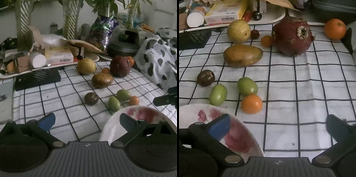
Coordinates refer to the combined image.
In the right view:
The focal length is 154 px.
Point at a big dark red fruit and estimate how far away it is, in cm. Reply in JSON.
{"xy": [292, 36], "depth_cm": 25.7}
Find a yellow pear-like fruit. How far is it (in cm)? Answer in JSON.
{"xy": [238, 31], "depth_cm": 29.9}
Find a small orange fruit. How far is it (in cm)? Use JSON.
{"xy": [251, 103], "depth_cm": 21.1}
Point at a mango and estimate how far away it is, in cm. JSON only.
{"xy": [242, 55], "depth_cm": 26.2}
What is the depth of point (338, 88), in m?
0.246
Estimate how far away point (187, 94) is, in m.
0.244
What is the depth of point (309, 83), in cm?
25.2
